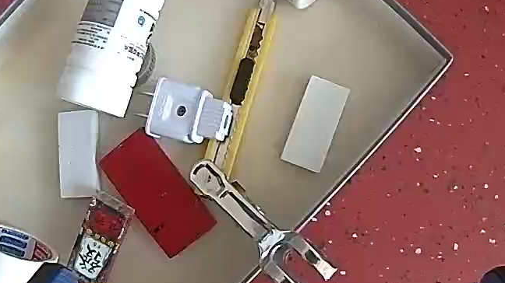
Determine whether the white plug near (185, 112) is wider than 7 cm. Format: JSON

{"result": false}

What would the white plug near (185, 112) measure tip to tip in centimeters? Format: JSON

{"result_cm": 4.5}

